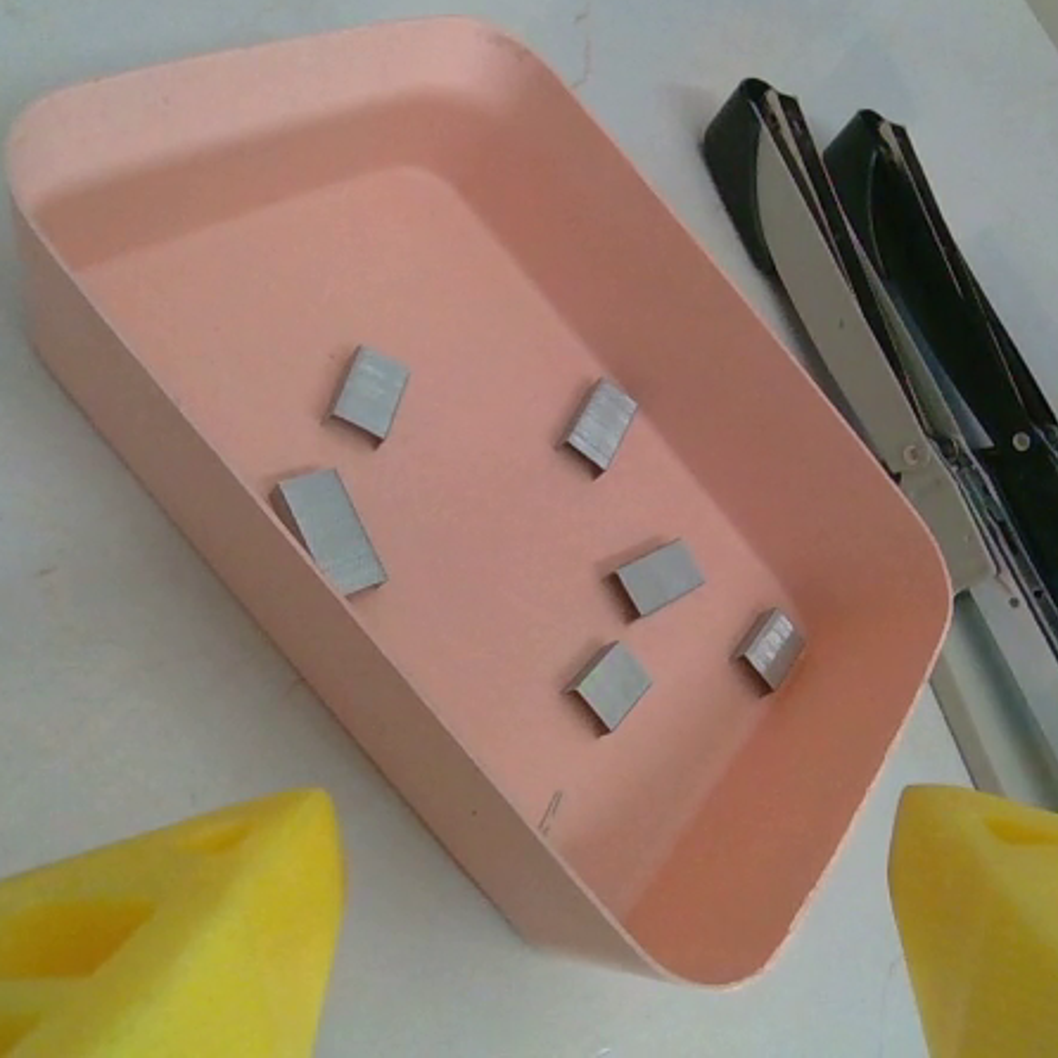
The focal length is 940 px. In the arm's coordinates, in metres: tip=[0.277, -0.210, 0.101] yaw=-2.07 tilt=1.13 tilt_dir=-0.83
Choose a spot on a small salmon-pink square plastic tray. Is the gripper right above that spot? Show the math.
Small salmon-pink square plastic tray: pixel (103, 371)
Spot straight below the gripper: (329, 936)
Offset right in the image ≈ -0.059 m
Offset up in the image ≈ 0.074 m
Image right, in the arm's axes = (cos(yaw), sin(yaw)) = (cos(-2.07), sin(-2.07)) = (-0.479, -0.878)
Image up, in the arm's axes = (-sin(yaw), cos(yaw)) = (0.878, -0.479)
Move = offset right × image right + offset up × image up = -0.059 × (-0.479, -0.878) + 0.074 × (0.878, -0.479) = (0.093, 0.016) m
Target = tip + move = (0.277, -0.210) + (0.093, 0.016) = (0.370, -0.194) m
Distance to move = √(0.093² + 0.016²) = 0.094 m
Lined up (within 0.02 m)? 0.094 ≥ 0.02, so no
